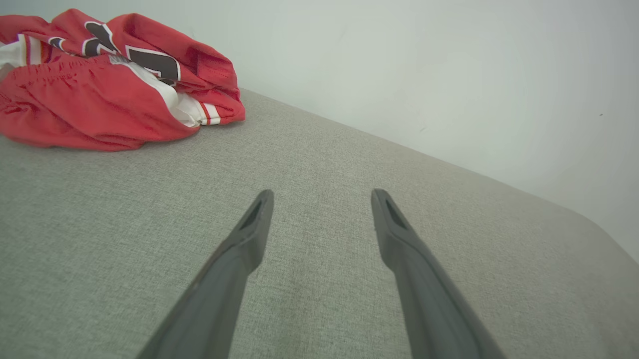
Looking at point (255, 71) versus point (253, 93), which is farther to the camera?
point (255, 71)

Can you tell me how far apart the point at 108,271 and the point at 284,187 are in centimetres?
15.0

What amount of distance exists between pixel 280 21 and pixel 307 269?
1.743 ft

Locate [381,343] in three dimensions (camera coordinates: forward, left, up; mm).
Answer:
(170, -45, -110)

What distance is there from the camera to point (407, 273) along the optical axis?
72 millimetres

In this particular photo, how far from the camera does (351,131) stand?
42.0cm

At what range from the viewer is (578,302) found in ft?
0.852

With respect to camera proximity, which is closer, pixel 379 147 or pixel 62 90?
pixel 62 90

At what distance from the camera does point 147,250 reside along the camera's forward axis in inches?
6.55

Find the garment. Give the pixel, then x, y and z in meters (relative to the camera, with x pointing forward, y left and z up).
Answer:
(100, 89), at (0.194, 0.185, 0.086)

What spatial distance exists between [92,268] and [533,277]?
1.361 ft

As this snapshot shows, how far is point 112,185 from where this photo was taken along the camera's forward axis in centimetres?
19.2

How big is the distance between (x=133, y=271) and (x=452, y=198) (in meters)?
0.366

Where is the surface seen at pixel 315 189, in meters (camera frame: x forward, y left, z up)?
(0.258, 0.003, 0.001)

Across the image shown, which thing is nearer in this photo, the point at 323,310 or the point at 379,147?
the point at 323,310

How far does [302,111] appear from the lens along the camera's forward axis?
1.381 ft

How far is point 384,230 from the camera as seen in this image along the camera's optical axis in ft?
0.284

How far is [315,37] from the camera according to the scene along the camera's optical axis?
1.681 feet
